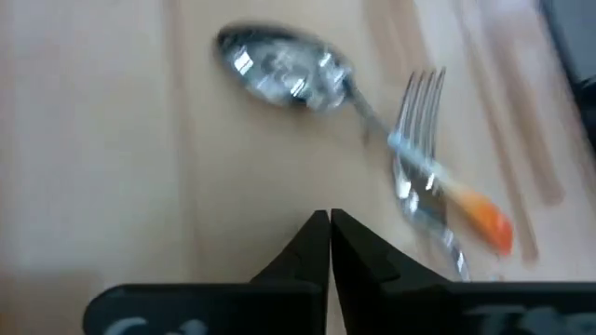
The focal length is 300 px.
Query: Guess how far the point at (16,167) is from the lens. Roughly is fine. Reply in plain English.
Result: Its depth is about 3 inches.
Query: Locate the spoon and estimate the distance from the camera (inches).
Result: (283,69), 5 inches
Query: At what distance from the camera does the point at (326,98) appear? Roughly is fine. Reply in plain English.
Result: About 5 inches.
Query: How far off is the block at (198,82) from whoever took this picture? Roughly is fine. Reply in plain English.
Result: I can't see the block here.
